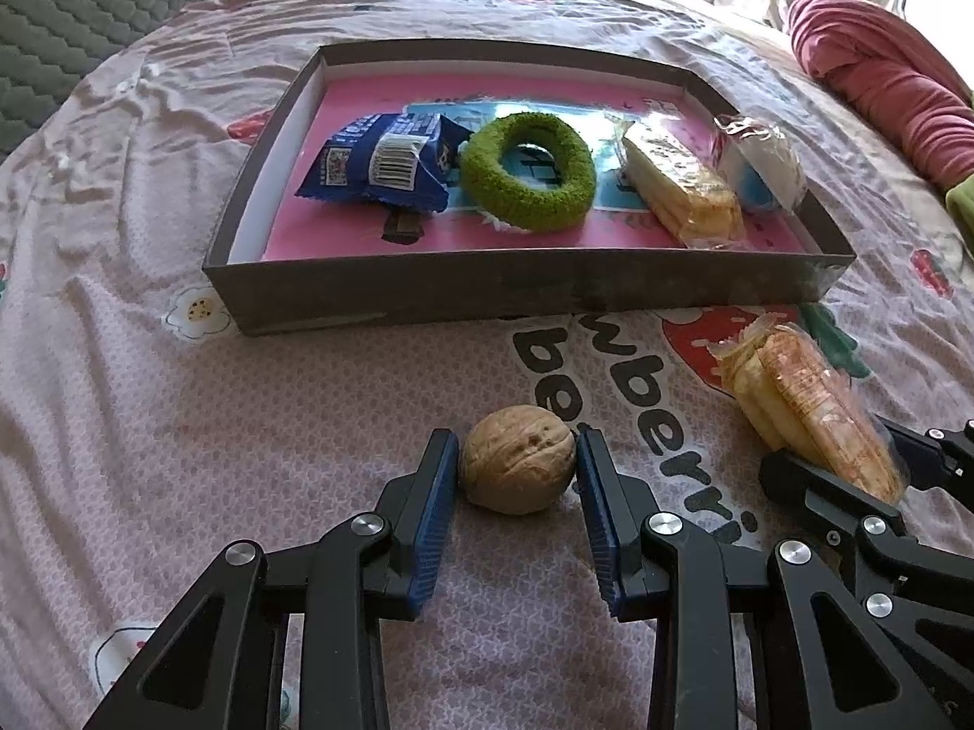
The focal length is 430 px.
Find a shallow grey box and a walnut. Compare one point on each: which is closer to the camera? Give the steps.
Shallow grey box: pixel (408, 287), depth ≈ 14.4 cm
Walnut: pixel (518, 455), depth ≈ 11.1 cm
Compare the depths: 11.1 < 14.4
Answer: walnut
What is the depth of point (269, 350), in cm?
14.1
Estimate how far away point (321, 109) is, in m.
0.233
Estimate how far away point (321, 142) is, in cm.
21.2
